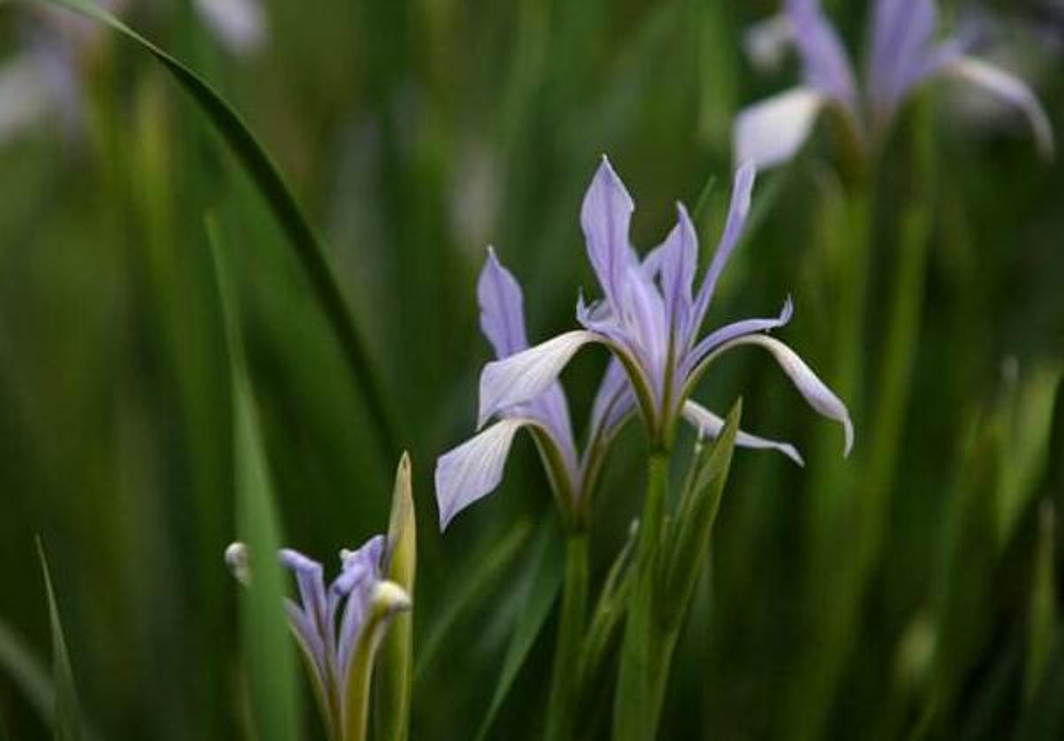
How far do you reckon the spot at (343, 449) is from the green leaf located at (697, 520) (m)? A rough figure will do. Format: JSON
Answer:
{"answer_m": 0.15}
In three-dimensional space, how far apart are the spot at (818, 571) and the spot at (802, 334) (m)? A rough figure will do. Format: JSON
Answer:
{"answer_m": 0.05}
Does the green leaf located at (697, 520) fall at a range of less than 0.2 metres from the camera? Format: JSON
Answer:
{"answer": false}
